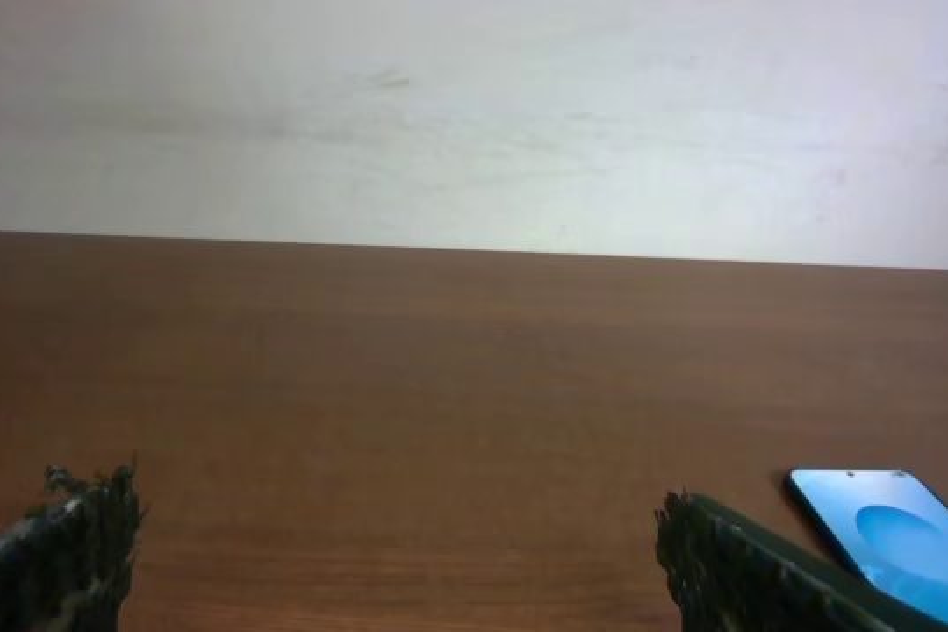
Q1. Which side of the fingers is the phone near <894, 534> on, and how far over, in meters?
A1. right 0.255 meters

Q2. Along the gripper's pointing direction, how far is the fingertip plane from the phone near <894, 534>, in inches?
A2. 5.7 inches

